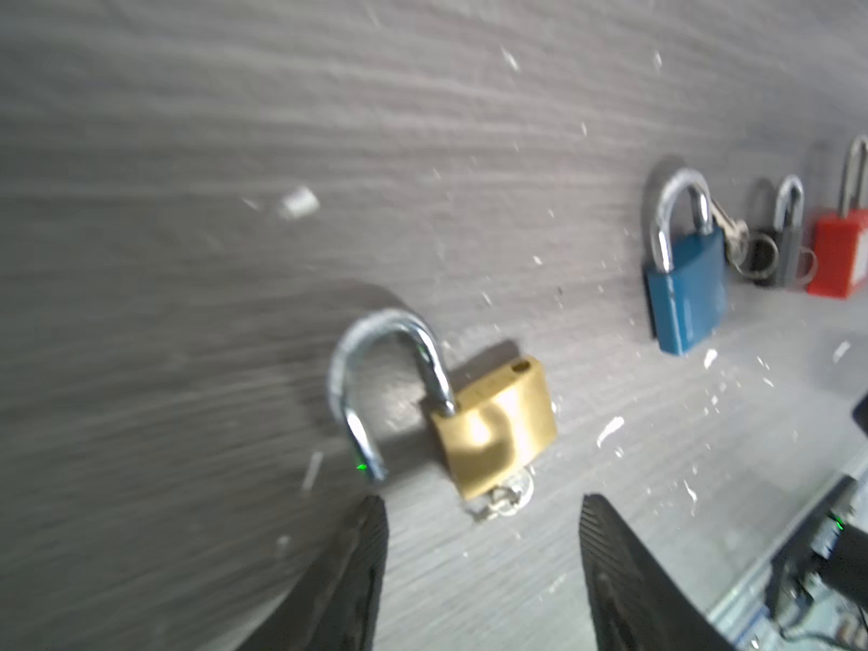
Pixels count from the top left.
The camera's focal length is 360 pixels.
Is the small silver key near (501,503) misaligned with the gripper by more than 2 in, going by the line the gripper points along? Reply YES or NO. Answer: NO
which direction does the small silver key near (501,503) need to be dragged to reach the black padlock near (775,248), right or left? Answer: right
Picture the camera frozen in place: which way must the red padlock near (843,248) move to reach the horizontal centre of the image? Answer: left
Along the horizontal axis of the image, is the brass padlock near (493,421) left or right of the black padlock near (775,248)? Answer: left
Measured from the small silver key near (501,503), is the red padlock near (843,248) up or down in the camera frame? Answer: up
